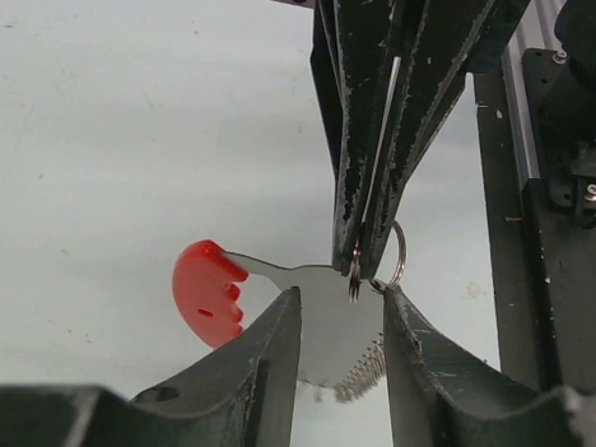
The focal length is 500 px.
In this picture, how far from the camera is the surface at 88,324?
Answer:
35.3 cm
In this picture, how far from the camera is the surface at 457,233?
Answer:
39.2 cm
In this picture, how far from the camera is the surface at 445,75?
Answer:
11.1 cm
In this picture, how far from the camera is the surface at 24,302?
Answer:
36.2 cm
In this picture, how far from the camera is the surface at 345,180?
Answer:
12.3 cm
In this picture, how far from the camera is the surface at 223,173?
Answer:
42.2 cm
